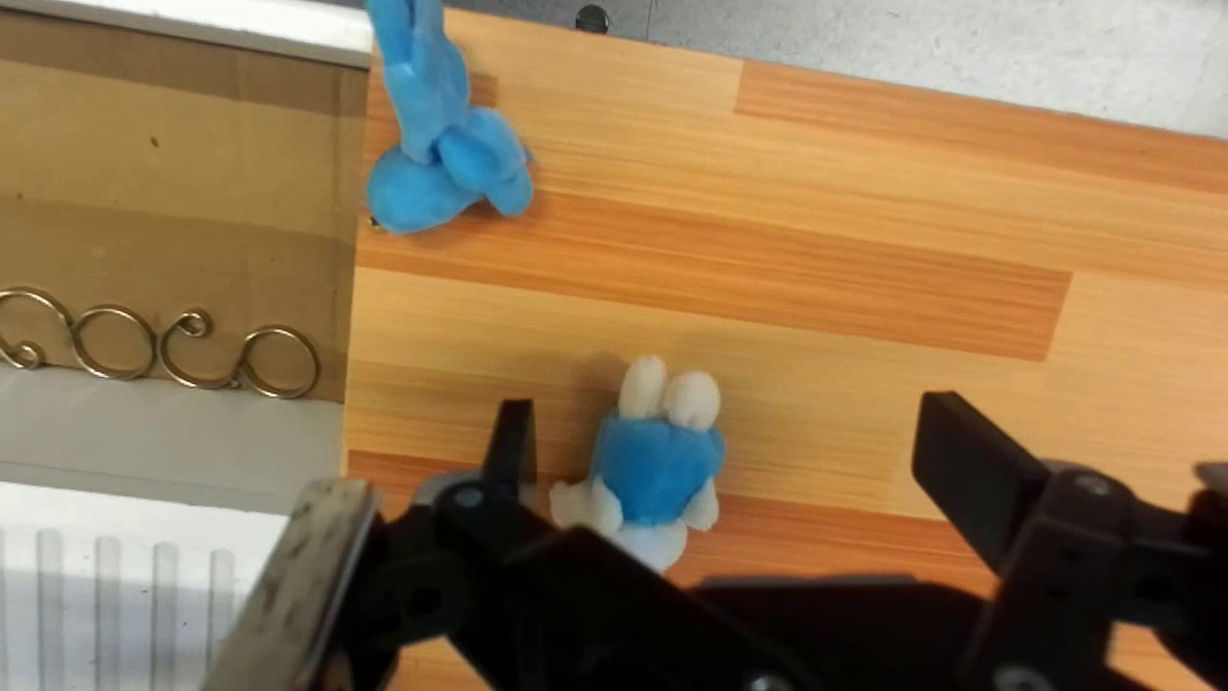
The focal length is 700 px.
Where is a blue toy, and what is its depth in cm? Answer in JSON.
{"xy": [646, 495], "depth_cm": 23.3}
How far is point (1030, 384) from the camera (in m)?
0.255
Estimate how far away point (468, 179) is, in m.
0.195
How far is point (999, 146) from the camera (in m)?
0.232
